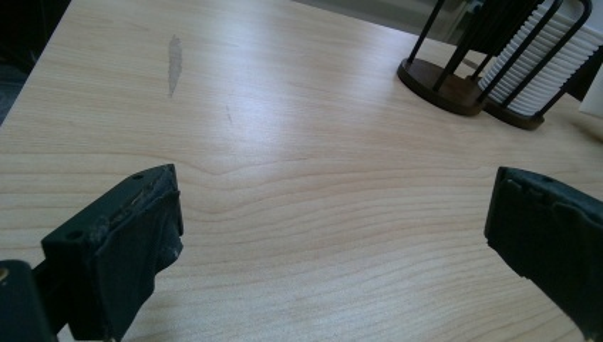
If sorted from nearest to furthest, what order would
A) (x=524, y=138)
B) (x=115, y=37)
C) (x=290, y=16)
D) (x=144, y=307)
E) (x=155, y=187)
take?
(x=155, y=187) < (x=144, y=307) < (x=115, y=37) < (x=524, y=138) < (x=290, y=16)

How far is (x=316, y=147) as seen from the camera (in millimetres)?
206

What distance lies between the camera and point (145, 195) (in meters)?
0.071

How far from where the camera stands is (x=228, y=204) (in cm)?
15.0

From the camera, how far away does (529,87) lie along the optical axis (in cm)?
34.6

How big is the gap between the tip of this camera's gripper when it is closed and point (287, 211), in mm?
53

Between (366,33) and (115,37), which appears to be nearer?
(115,37)

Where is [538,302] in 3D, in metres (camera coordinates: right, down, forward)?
(0.129, 0.072, 0.167)

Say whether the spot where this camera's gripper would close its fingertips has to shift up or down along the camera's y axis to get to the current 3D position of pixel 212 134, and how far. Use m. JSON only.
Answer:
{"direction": "up", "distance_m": 0.023}

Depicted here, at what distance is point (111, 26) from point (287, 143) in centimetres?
16.8

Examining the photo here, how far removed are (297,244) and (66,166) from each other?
110 mm

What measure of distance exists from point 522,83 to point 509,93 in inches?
0.68

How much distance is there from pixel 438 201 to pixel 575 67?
0.271 metres

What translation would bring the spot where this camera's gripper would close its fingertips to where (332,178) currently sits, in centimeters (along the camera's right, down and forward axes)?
(0.9, 0.3, 7.6)

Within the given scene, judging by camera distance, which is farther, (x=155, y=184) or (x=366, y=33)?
(x=366, y=33)

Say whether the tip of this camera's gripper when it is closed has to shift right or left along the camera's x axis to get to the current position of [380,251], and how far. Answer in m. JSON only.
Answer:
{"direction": "right", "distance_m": 0.031}

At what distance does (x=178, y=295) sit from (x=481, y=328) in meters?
0.136

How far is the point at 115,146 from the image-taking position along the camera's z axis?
153mm

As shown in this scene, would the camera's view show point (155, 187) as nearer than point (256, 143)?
Yes

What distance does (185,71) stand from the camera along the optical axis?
221mm

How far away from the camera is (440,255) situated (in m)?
0.169

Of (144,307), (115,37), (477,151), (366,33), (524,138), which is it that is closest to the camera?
(144,307)

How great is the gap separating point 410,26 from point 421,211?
1865mm

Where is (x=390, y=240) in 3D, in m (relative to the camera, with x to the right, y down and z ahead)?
(0.048, 0.037, 0.166)

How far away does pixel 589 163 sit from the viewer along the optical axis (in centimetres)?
35.8

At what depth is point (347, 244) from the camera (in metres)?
0.155

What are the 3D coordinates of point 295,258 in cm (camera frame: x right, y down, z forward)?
(-0.3, 3.9, 14.0)
